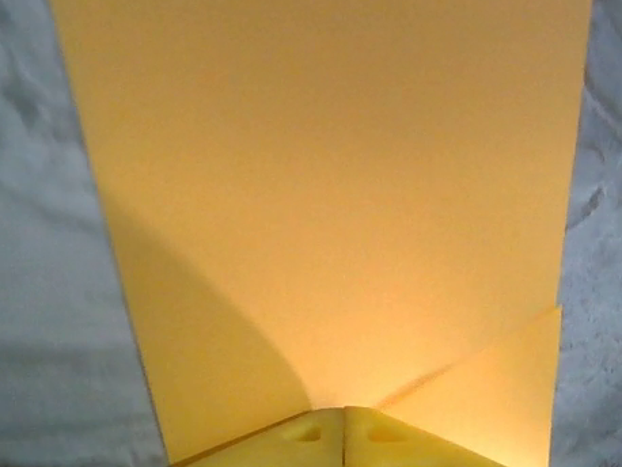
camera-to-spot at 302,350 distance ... 84 millimeters.
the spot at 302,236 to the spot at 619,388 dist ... 174 millimeters.
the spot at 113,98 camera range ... 58 millimeters.
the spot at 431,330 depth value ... 105 millimeters.
